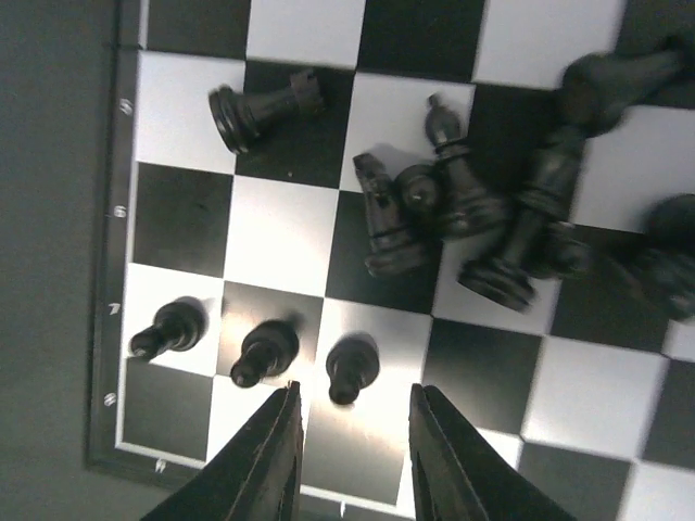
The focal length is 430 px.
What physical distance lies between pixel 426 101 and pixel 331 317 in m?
0.07

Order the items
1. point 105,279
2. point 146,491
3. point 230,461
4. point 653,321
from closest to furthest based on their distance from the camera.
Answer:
1. point 230,461
2. point 653,321
3. point 105,279
4. point 146,491

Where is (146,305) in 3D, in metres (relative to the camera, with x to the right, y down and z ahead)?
(-0.063, 0.014, 0.135)

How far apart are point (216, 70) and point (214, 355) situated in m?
0.09

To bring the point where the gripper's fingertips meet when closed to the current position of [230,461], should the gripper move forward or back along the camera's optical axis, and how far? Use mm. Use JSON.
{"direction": "back", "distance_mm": 35}

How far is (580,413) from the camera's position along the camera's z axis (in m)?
0.12

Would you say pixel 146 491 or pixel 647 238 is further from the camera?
pixel 146 491

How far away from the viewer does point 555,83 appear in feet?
0.35

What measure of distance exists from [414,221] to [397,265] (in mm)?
12

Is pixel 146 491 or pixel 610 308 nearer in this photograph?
pixel 610 308

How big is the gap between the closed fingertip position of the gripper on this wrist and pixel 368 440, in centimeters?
4.0

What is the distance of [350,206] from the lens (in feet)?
0.39

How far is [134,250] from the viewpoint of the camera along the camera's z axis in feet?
0.43

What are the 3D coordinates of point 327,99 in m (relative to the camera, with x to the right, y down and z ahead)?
(-0.004, -0.045, 0.117)

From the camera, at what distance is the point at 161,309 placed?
128 millimetres

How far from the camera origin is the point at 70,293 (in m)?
0.15

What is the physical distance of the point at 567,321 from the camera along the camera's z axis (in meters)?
0.12

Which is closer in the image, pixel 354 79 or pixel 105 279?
pixel 354 79

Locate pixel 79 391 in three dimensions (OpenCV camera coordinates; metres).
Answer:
(-0.100, 0.049, 0.159)

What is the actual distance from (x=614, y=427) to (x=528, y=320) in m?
0.04

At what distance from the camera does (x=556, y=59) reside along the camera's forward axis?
0.11 m

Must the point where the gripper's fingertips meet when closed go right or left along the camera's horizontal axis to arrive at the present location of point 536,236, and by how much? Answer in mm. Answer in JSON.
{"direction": "right", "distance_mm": 44}

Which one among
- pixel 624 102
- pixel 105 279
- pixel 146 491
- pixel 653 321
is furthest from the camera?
pixel 146 491

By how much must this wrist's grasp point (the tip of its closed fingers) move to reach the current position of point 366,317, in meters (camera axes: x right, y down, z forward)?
(0.004, -0.017, 0.029)

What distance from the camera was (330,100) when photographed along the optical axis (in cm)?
11.7

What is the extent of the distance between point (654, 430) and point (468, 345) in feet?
0.18

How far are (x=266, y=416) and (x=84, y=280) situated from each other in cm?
11.3
